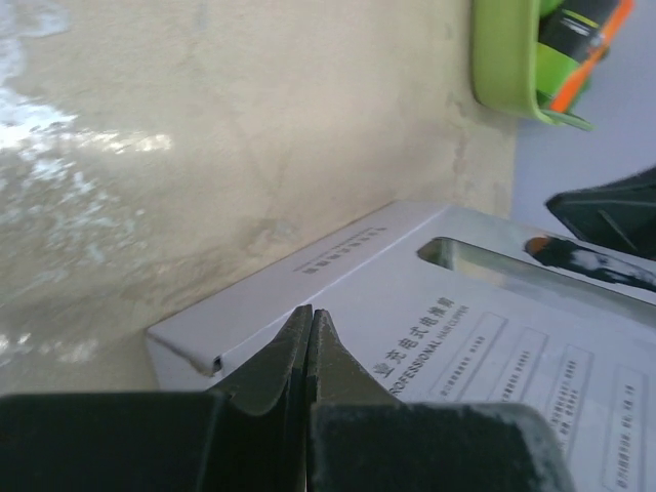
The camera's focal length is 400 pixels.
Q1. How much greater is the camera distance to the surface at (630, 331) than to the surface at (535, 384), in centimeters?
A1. 3.6 cm

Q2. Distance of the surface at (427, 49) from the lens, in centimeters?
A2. 40.9 cm

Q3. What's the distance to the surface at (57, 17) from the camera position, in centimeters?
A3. 15.8 cm

